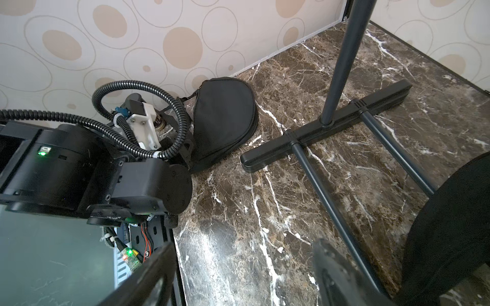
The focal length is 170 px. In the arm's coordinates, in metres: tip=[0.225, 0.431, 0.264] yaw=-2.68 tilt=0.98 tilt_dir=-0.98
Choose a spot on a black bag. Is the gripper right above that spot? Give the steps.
Black bag: at (225, 110)
Where the gripper would land: (270, 253)
Offset right in the image: about -0.095 m
Offset up in the image: about 0.304 m
Image right, in the arm's axes = (cos(yaw), sin(yaw)) = (cos(-2.68), sin(-2.68)) = (-0.895, -0.445)
Image up, in the arm's axes = (-sin(yaw), cos(yaw)) = (0.445, -0.895)
Move = offset right * image right + offset up * image up = -0.095 * (-0.895, -0.445) + 0.304 * (0.445, -0.895) = (0.220, -0.230) m
Target = tip + move = (0.225, 0.431) + (0.220, -0.230) = (0.445, 0.201) m
Length of the move = sqrt(0.220^2 + (-0.230)^2) = 0.318 m
Lined up (within 0.02 m)? 0.318 >= 0.02, so no
